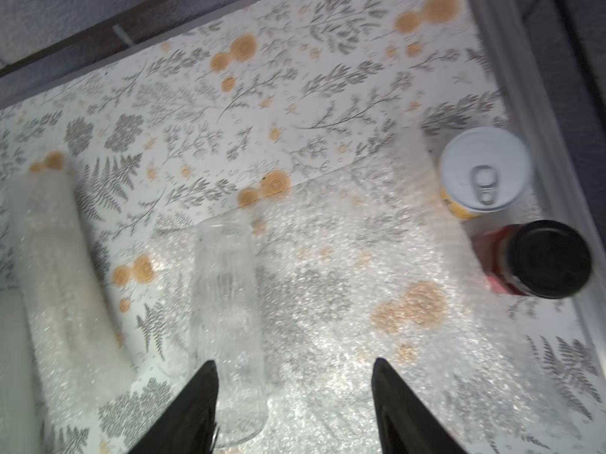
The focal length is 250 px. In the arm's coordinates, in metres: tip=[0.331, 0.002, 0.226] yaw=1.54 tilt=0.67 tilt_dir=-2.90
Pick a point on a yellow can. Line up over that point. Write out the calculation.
Yellow can: pixel (484, 173)
Where the gripper would land: (330, 308)
Gap right in the picture ≈ 0.145 m
Gap up in the picture ≈ 0.122 m
Picture right, in the arm's axes = (cos(yaw), sin(yaw)) = (cos(1.54), sin(1.54)) = (0.031, 1.000)
Picture up, in the arm's axes = (-sin(yaw), cos(yaw)) = (-1.000, 0.031)
Move = gap right × picture right + gap up × picture up = 0.145 × (0.031, 1.000) + 0.122 × (-1.000, 0.031) = (-0.118, 0.149) m
Goal = tip + move = (0.331, 0.002) + (-0.118, 0.149) = (0.213, 0.151) m
Distance to move = √((-0.118)² + 0.149²) = 0.190 m
Lined up already (within 0.02 m)? 0.190 ≥ 0.02, so no
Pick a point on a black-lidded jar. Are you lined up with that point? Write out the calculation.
Black-lidded jar: pixel (538, 259)
Where the gripper would land: (330, 308)
Gap right in the picture ≈ 0.165 m
Gap up in the picture ≈ 0.048 m
Picture right, in the arm's axes = (cos(yaw), sin(yaw)) = (cos(1.54), sin(1.54)) = (0.031, 1.000)
Picture up, in the arm's axes = (-sin(yaw), cos(yaw)) = (-1.000, 0.031)
Move = gap right × picture right + gap up × picture up = 0.165 × (0.031, 1.000) + 0.048 × (-1.000, 0.031) = (-0.043, 0.166) m
Goal = tip + move = (0.331, 0.002) + (-0.043, 0.166) = (0.288, 0.168) m
Distance to move = √((-0.043)² + 0.166²) = 0.171 m
Lined up (within 0.02 m)? 0.171 ≥ 0.02, so no
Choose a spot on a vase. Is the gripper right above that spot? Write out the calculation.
Vase: pixel (227, 314)
Where the gripper would land: (330, 308)
Gap right in the picture ≈ -0.131 m
Gap up in the picture ≈ -0.012 m
Picture right, in the arm's axes = (cos(yaw), sin(yaw)) = (cos(1.54), sin(1.54)) = (0.031, 1.000)
Picture up, in the arm's axes = (-sin(yaw), cos(yaw)) = (-1.000, 0.031)
Move = gap right × picture right + gap up × picture up = -0.131 × (0.031, 1.000) + (-0.012) × (-1.000, 0.031) = (0.008, -0.131) m
Goal = tip + move = (0.331, 0.002) + (0.008, -0.131) = (0.339, -0.129) m
Distance to move = √(0.008² + (-0.131)²) = 0.131 m
Lined up (within 0.02 m)? 0.131 ≥ 0.02, so no
